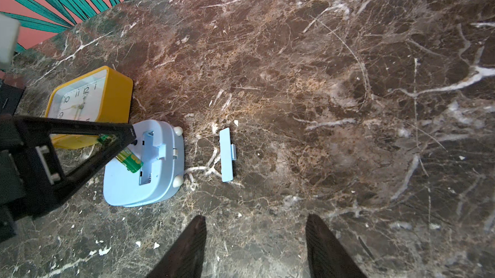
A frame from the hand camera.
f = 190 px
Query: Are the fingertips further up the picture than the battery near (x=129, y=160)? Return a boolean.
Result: False.
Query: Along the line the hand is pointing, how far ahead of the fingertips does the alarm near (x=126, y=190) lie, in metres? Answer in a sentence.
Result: Projected onto the approach axis, the distance from the fingertips to the alarm near (x=126, y=190) comes to 0.088 metres.
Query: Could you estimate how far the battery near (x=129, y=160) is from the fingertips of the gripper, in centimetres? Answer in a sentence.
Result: The Euclidean distance from the gripper fingertips to the battery near (x=129, y=160) is 16.4 centimetres.
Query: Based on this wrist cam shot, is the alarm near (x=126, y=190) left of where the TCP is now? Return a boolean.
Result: true
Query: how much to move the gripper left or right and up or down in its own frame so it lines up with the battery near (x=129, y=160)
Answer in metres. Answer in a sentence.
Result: In gripper coordinates, pointing the fingers straight at the battery near (x=129, y=160) calls for a shift of 0.132 metres left and 0.036 metres down.
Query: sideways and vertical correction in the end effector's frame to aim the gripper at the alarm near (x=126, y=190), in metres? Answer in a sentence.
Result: To center the alarm near (x=126, y=190) on the tool axis, the gripper moves 0.145 metres left and 0.073 metres down.
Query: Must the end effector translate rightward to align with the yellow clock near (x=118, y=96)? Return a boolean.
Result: false
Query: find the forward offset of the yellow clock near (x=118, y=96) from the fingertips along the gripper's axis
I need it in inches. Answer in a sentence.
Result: Along where the gripper points, the separation between its tips and the yellow clock near (x=118, y=96) is 8.2 inches.
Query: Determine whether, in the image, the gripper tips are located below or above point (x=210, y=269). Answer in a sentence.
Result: The gripper tips appear above point (x=210, y=269) in the image.
